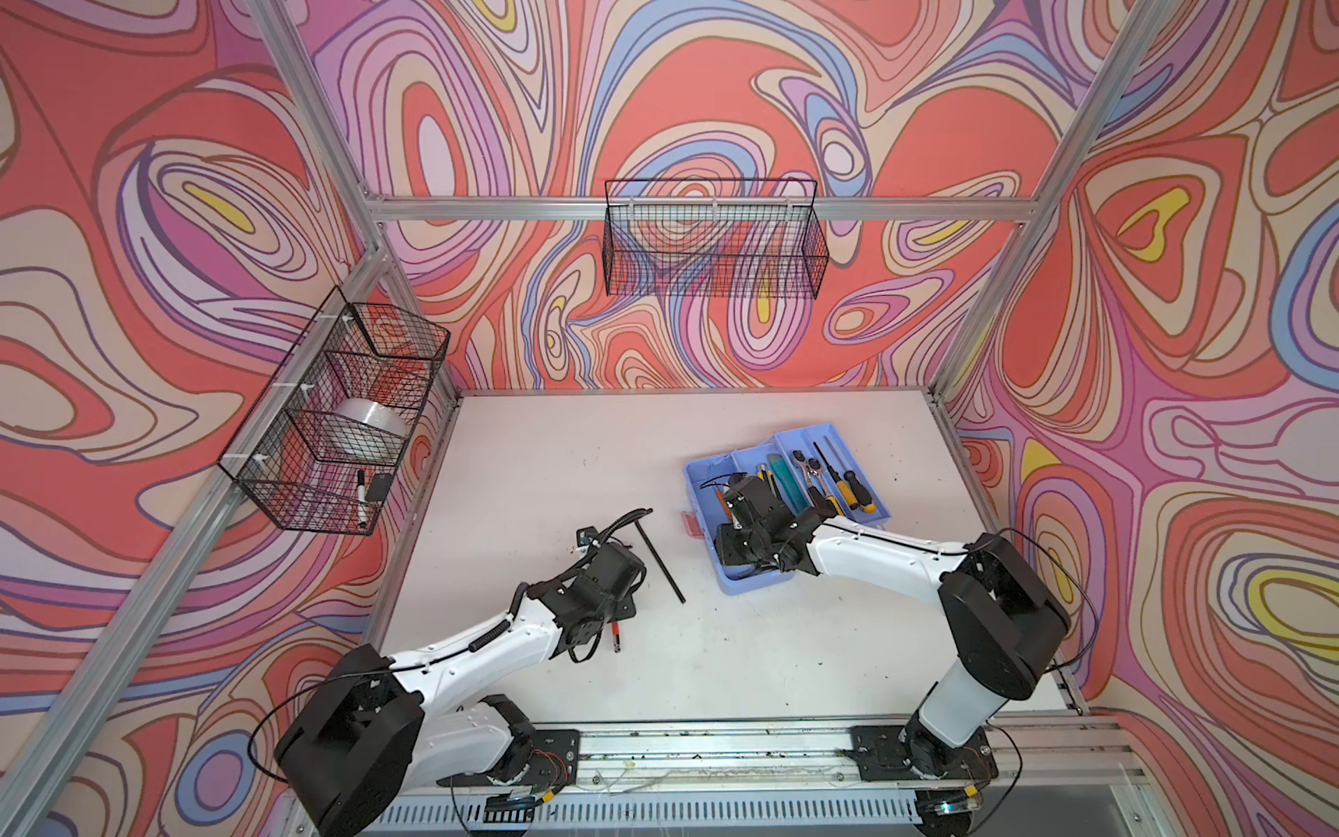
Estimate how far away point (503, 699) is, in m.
0.686
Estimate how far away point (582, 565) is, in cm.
69.7
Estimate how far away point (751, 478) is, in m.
0.737
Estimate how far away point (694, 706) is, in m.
0.797
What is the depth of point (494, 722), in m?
0.624
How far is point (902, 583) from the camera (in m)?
0.542
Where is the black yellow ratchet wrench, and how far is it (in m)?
(815, 465), 0.949 m
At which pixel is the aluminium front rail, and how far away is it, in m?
(607, 757), 0.761 m
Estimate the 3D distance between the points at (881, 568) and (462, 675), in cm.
43.9
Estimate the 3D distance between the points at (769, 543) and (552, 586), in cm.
29.1
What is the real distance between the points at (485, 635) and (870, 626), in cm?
65.7
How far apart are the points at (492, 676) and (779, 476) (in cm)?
62.5
